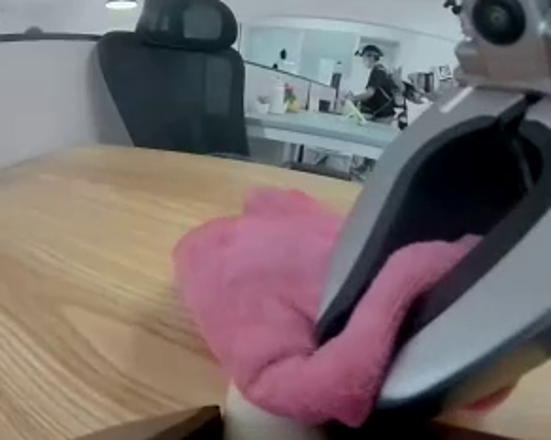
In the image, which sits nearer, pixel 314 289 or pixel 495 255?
pixel 495 255

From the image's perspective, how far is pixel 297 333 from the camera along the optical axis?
3.79 inches

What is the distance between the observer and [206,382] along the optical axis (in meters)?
0.12

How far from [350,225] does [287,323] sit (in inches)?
1.94

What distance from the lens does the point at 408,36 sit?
4.08 meters

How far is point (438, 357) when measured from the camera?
64mm

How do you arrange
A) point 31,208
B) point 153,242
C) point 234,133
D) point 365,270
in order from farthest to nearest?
point 234,133 > point 31,208 > point 153,242 > point 365,270

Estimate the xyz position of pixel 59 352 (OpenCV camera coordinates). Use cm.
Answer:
(-11.6, 6.6, 11.9)

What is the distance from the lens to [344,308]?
97 mm

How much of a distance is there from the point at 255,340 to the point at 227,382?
0.162 ft

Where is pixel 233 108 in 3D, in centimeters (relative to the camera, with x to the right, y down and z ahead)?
(-14.1, -37.6, 94.8)

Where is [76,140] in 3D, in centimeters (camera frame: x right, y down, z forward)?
(-45.9, -20.0, 59.2)

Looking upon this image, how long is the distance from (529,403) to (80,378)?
239 mm

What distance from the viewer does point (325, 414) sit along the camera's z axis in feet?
0.24

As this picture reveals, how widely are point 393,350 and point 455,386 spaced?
0.81 inches

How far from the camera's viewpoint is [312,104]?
2674mm

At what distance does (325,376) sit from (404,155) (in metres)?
0.10

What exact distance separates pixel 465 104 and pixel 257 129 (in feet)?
3.61

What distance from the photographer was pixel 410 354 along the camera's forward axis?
7.0cm

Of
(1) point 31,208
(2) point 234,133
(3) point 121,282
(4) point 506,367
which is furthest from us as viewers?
(2) point 234,133

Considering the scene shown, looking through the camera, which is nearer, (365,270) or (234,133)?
(365,270)

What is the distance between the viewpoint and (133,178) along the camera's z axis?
37.0cm

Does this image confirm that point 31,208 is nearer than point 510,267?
No
